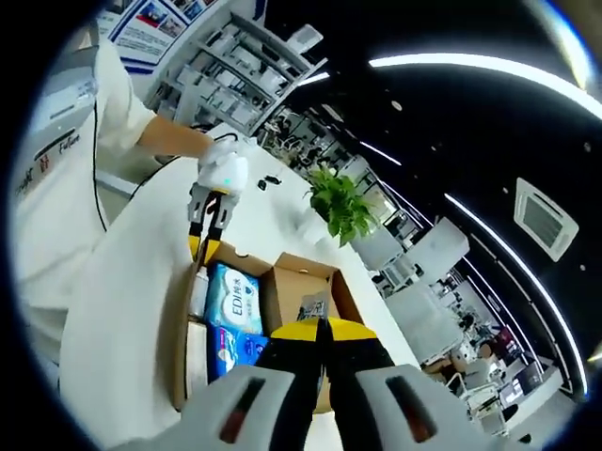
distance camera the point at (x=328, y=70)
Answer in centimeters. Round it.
321 centimeters
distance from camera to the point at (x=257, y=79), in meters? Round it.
1.74 meters
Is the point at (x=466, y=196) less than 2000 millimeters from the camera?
No
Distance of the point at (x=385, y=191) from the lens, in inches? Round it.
204 inches
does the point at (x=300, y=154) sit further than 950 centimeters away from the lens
No
